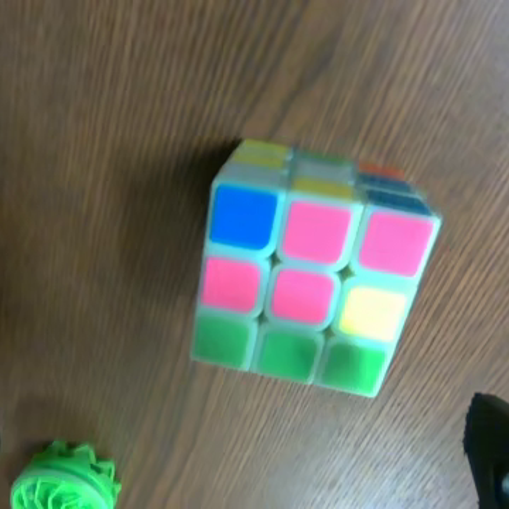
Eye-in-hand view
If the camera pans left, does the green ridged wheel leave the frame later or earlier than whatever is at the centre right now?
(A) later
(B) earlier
(A) later

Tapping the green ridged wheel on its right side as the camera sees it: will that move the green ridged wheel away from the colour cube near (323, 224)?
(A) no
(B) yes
(B) yes

